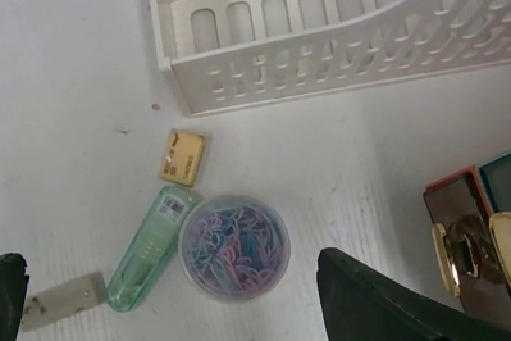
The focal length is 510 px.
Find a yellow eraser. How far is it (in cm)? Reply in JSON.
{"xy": [183, 150], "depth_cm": 31.7}
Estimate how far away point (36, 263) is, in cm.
33.6
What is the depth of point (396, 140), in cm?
31.1
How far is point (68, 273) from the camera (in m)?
0.332
